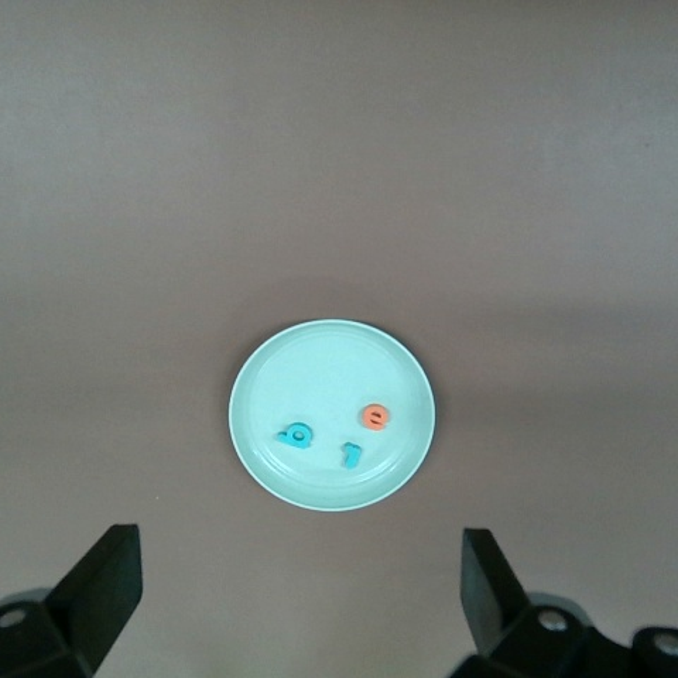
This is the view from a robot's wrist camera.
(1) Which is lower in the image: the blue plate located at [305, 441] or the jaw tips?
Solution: the jaw tips
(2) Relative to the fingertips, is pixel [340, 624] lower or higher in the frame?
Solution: lower
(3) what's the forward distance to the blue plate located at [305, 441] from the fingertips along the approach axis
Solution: 377mm
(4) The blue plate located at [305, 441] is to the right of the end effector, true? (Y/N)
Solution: N
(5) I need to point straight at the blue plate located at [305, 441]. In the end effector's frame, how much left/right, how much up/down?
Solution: 22mm to the left / 85mm down
